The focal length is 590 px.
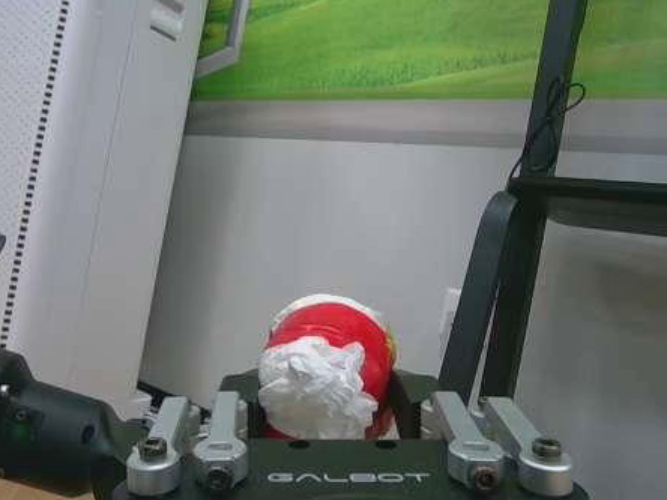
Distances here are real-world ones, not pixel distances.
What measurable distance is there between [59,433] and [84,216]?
77.4 cm

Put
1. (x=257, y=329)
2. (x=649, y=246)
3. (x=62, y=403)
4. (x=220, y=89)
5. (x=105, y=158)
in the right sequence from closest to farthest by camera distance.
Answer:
(x=62, y=403) < (x=649, y=246) < (x=105, y=158) < (x=257, y=329) < (x=220, y=89)

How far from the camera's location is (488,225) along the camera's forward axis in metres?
0.771

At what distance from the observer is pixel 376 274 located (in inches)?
44.38

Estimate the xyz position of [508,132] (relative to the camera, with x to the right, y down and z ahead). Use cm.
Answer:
(29.7, -20.0, 102.3)

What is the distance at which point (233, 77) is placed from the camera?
4.507 ft

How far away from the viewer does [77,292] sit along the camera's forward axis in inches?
39.18

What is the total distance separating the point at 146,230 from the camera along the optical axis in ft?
3.636

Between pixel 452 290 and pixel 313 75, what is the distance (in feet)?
1.808

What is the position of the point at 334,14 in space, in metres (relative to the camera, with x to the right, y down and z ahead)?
(0.000, -0.497, 1.243)

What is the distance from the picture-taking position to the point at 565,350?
94.4cm

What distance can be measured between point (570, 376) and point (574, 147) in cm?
36.3

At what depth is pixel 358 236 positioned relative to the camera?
3.793 feet

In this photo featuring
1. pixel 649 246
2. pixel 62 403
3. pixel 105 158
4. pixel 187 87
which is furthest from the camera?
pixel 187 87

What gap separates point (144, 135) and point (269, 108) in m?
0.331

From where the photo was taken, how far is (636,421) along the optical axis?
2.896ft

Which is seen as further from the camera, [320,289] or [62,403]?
[320,289]

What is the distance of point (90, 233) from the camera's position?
1001 mm

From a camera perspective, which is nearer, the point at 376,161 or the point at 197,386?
the point at 376,161

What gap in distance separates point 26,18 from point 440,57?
737 mm

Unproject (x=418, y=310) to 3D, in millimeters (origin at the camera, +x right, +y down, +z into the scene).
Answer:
(151, 109, 1075)

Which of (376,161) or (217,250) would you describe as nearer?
(376,161)

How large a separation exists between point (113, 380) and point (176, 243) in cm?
41.9
